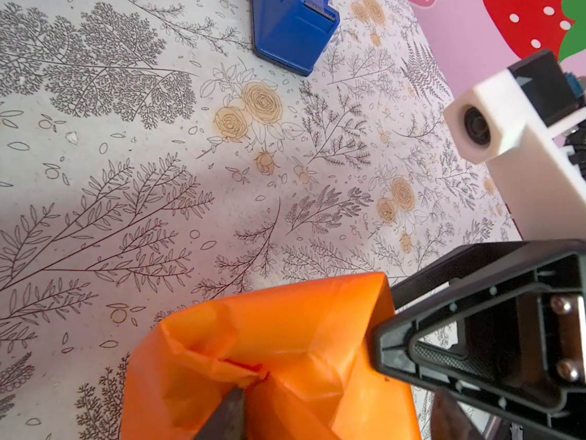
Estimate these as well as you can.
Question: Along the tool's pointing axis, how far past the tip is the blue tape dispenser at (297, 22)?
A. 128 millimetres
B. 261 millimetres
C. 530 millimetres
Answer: B.

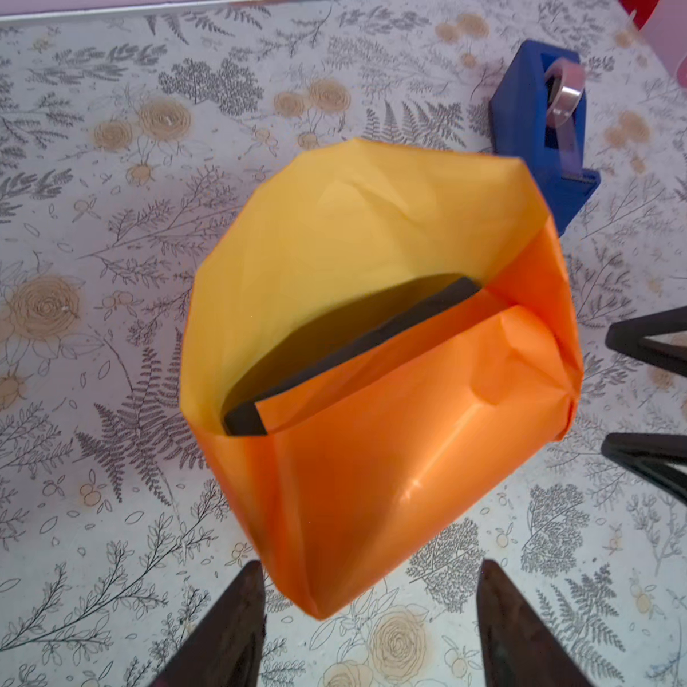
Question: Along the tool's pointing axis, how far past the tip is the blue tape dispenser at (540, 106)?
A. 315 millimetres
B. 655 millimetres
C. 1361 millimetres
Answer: A.

